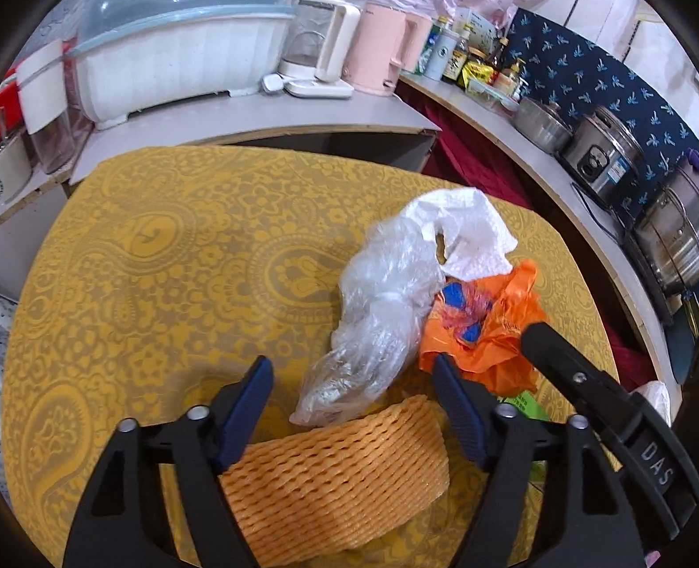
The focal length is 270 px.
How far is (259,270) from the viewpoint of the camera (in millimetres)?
169

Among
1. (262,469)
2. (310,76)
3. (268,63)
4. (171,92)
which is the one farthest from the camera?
(310,76)

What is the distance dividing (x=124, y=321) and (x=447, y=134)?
694 mm

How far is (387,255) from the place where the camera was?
0.14m

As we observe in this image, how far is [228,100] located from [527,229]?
522mm

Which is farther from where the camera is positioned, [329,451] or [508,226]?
[508,226]

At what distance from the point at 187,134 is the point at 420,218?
1.097 feet

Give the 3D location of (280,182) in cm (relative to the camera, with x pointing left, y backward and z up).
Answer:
(6.0, -21.9, 8.8)

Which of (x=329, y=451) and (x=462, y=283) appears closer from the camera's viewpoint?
(x=329, y=451)

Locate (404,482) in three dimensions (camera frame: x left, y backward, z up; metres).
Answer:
(-0.027, -0.106, -0.098)

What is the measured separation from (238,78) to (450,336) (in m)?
0.50

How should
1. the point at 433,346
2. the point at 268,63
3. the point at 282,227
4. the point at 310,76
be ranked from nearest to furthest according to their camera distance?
1. the point at 433,346
2. the point at 282,227
3. the point at 268,63
4. the point at 310,76

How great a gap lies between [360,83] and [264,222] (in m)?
0.53

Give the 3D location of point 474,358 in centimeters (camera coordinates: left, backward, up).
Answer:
(-6.3, -12.3, -3.8)

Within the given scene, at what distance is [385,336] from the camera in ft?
0.39

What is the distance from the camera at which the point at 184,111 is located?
314 mm

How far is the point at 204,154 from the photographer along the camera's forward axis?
0.22 meters

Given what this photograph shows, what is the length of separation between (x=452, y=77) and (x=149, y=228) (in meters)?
0.94

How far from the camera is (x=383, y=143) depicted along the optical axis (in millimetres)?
585

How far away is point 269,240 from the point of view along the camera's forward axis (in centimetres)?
18.4

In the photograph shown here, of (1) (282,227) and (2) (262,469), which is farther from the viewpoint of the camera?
(1) (282,227)

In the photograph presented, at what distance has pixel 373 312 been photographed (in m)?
0.12

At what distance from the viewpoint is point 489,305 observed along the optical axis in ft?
0.50
